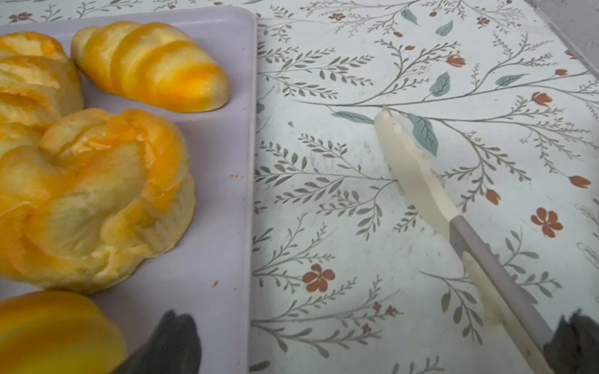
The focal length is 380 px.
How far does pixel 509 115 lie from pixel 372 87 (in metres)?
0.10

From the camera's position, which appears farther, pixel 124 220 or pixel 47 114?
pixel 47 114

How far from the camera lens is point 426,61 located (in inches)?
11.39

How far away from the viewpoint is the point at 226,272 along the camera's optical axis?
0.20m

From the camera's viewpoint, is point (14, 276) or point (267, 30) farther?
point (267, 30)

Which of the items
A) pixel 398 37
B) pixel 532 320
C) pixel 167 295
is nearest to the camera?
pixel 532 320

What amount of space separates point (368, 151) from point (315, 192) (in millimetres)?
43

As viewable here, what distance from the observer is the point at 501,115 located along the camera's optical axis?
0.24m

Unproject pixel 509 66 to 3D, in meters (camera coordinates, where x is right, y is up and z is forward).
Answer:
(0.174, 0.092, 0.272)

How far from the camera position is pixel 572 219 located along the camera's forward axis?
188 millimetres

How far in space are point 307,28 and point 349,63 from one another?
0.07 meters

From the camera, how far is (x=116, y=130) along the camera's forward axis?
216 millimetres

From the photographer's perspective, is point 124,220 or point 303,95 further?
point 303,95

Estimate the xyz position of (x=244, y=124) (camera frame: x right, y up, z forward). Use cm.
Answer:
(-3.5, 4.2, 26.8)

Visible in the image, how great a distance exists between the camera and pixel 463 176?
8.53 inches

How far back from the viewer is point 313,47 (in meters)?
0.32

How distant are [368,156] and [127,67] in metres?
0.17

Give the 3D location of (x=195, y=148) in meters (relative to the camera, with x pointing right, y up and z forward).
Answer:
(-0.063, 0.025, 0.260)

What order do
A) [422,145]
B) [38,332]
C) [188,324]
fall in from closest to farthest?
[188,324], [38,332], [422,145]

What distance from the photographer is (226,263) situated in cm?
20.8

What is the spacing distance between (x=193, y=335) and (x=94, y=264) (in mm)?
103

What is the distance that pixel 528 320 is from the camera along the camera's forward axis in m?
0.13

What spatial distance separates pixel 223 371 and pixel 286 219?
0.237ft
